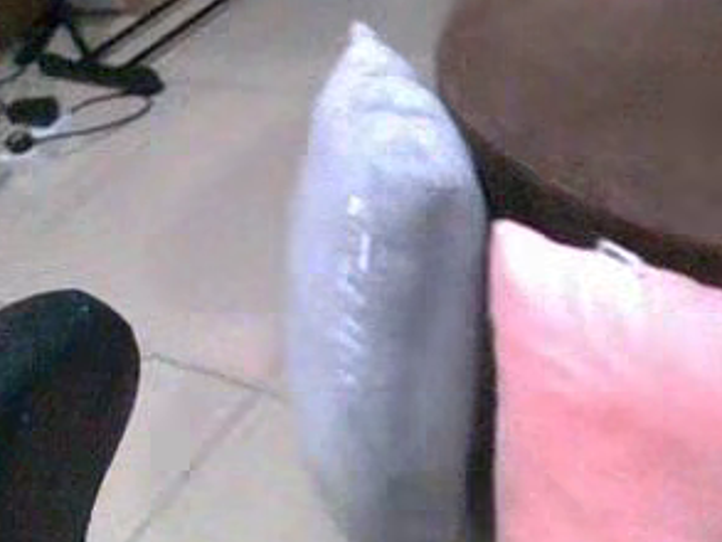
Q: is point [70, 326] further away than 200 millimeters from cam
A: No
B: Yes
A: A
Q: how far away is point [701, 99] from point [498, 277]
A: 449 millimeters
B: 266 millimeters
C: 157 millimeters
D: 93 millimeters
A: C
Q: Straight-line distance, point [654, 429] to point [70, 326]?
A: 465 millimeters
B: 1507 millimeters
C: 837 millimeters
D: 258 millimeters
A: A
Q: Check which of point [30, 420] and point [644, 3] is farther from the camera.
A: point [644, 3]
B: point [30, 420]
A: A
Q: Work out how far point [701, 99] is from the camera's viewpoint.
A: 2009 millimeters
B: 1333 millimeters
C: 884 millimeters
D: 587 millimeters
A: D
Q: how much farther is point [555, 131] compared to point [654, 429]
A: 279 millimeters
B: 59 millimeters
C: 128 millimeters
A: C
